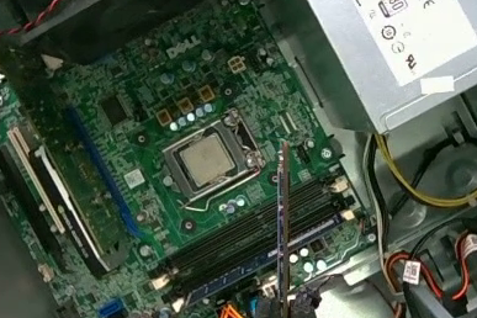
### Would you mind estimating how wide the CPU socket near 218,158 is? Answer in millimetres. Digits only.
66

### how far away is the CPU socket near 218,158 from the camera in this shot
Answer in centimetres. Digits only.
36.6

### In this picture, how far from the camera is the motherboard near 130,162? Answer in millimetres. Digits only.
372

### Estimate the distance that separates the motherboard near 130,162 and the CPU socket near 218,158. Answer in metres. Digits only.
0.069

